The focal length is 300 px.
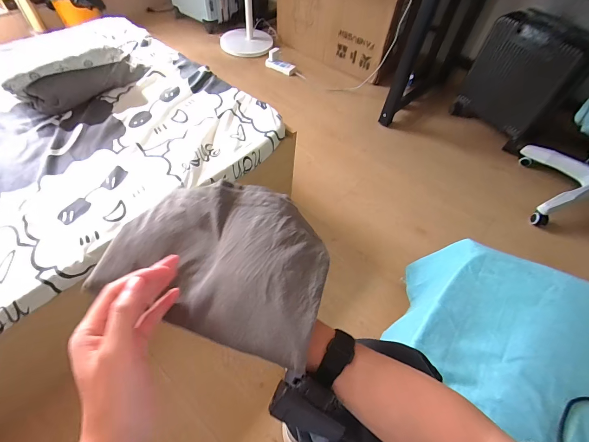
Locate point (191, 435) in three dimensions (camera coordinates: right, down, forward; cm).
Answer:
(-24.2, 50.4, 71.3)

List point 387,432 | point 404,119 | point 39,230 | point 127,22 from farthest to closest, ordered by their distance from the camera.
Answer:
point 404,119, point 127,22, point 39,230, point 387,432

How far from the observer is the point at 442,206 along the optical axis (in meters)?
1.103

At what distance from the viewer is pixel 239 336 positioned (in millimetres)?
301

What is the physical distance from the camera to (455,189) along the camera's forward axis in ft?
3.617

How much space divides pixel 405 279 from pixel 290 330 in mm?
714

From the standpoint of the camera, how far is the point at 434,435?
0.878 ft

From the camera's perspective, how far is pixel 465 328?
56.2 centimetres

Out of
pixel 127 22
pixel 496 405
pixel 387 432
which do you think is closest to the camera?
pixel 387 432

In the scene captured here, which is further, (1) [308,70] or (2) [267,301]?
(1) [308,70]

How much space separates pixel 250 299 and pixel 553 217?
158.7 cm

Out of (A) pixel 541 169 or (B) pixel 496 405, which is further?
(A) pixel 541 169

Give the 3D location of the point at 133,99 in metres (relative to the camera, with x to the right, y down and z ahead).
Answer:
(-0.475, -0.359, 0.897)

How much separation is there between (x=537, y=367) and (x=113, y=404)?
1.974 ft

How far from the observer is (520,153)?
1259 millimetres

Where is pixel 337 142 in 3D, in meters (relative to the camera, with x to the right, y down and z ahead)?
(0.187, -0.339, 1.307)

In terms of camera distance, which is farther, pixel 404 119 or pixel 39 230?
pixel 404 119

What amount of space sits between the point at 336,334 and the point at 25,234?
65.2 centimetres

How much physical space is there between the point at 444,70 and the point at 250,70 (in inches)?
38.70

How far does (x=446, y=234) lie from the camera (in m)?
1.062

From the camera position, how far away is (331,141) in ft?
4.283

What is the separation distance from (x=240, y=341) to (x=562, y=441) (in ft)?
1.628

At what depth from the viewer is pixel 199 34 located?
1.770 m
